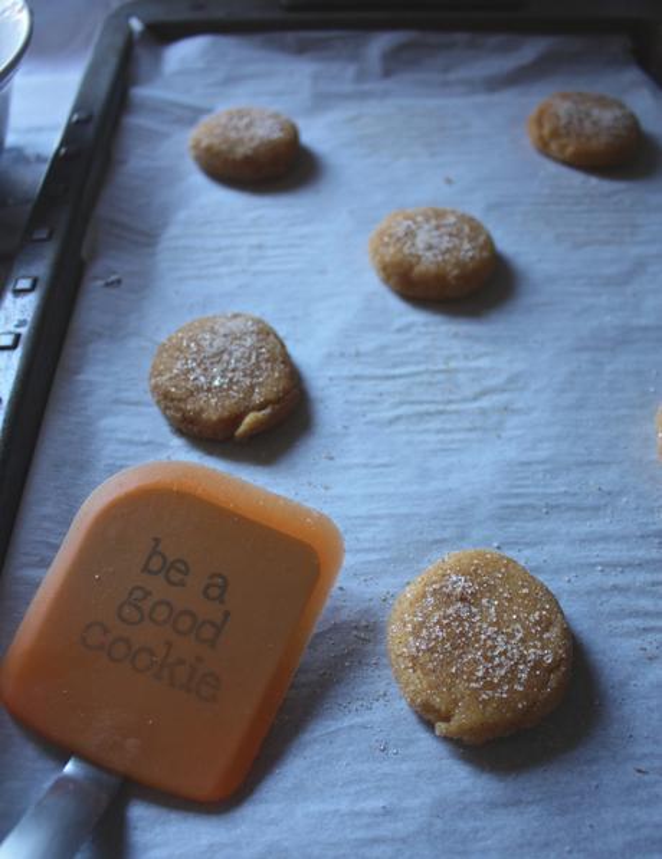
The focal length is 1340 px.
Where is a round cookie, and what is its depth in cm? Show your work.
Location: (479, 646)
Opposite edges: (438, 561), (518, 728)
Apparent size = sqrt((518 - 438)**2 + (728 - 561)**2) = 185 px
Actual size ~ 5.0 cm
Depth = focal length * actual size / apparent size = 1340 * 5.0 / 185 = 36.2 cm
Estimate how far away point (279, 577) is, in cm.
35.8
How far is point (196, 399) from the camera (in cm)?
42.0
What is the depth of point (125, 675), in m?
0.351
